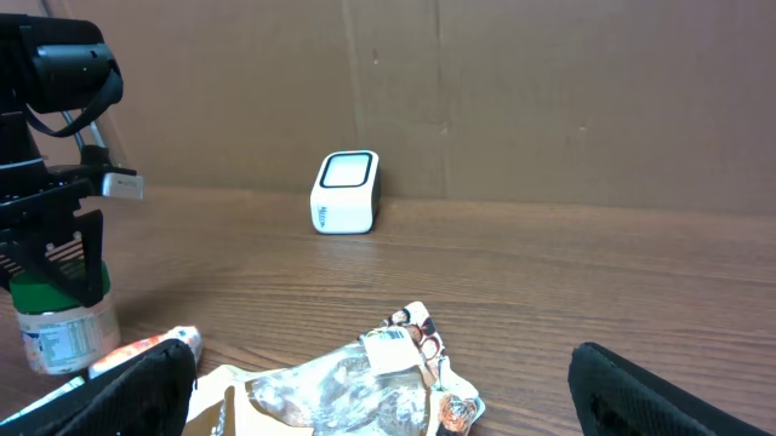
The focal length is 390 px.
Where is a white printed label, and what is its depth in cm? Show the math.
Pixel: (392, 350)
Edges: (367, 357), (413, 343)
Apparent size = √((413 - 367)² + (357 - 343)²) = 48 px
True size ≈ 3.8 cm
Distance from the camera = focal length × true size / apparent size = 390 × 3.8 / 48 = 30.9 cm
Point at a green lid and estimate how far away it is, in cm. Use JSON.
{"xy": [36, 296], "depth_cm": 30.6}
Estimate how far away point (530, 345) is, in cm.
33.8
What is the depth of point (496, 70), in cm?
54.1
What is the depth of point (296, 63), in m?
0.65
